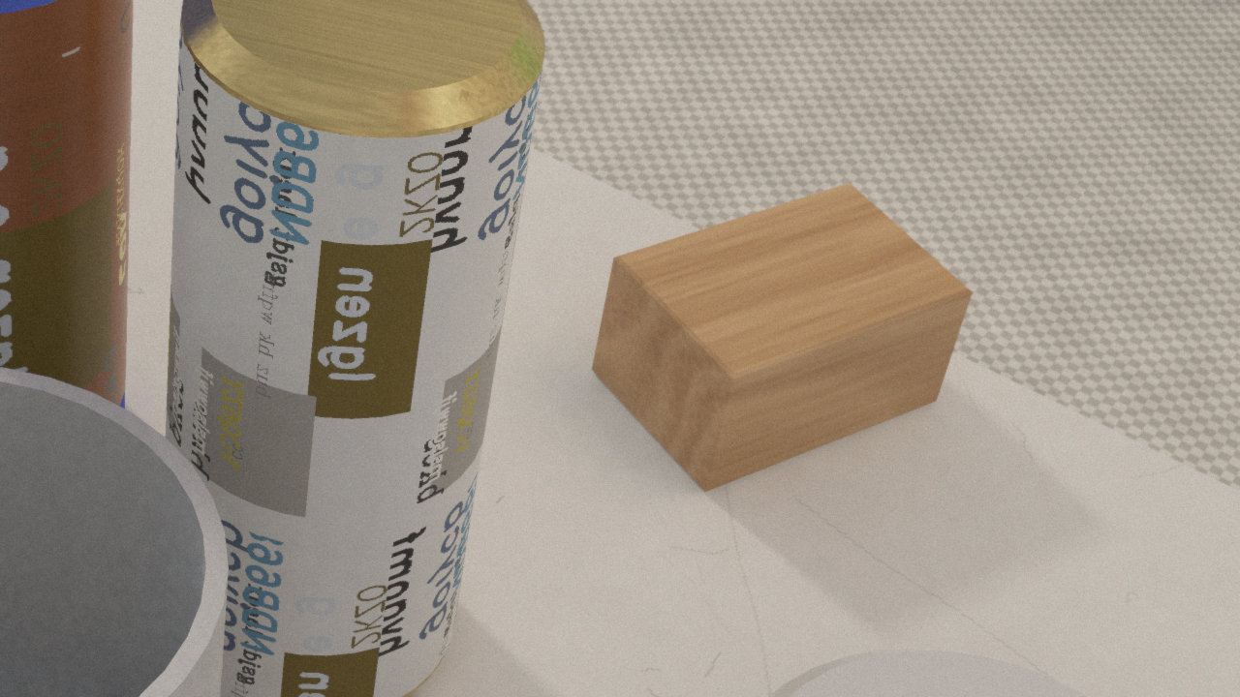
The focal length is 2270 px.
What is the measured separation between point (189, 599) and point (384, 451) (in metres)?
0.040

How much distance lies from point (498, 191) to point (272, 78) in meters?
0.039

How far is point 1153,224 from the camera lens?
1.774 meters

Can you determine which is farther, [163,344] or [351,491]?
[163,344]

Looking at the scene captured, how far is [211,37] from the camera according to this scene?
12.55 inches

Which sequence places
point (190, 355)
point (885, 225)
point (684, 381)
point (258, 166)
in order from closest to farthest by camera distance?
point (258, 166) → point (190, 355) → point (684, 381) → point (885, 225)

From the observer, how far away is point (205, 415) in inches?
14.00

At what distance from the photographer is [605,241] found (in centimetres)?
51.5

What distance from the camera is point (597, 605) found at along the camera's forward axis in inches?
16.92

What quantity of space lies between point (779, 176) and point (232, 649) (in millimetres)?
1385

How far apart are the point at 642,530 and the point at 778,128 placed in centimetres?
136.8

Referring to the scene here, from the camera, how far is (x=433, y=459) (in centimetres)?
36.1

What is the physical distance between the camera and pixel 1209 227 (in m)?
1.782

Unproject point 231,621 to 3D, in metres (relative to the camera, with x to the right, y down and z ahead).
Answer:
(-0.065, 0.046, 0.380)

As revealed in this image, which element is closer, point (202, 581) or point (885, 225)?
point (202, 581)

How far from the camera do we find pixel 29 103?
36.0 centimetres

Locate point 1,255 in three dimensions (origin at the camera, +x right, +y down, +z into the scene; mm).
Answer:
(-102, -15, 376)
